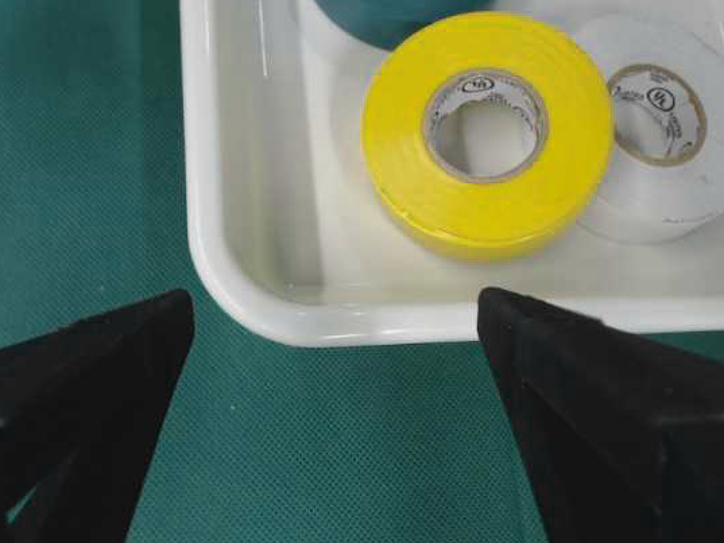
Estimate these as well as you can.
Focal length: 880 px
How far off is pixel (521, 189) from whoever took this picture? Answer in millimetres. Roughly 267 mm from the viewpoint.
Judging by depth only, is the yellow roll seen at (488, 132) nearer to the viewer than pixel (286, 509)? no
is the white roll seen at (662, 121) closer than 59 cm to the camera yes
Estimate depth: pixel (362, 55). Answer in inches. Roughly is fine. Its depth is about 12 in.
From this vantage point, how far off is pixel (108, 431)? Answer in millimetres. It's 128 mm away.
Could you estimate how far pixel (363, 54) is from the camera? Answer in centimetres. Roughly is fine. It's 31 cm away.
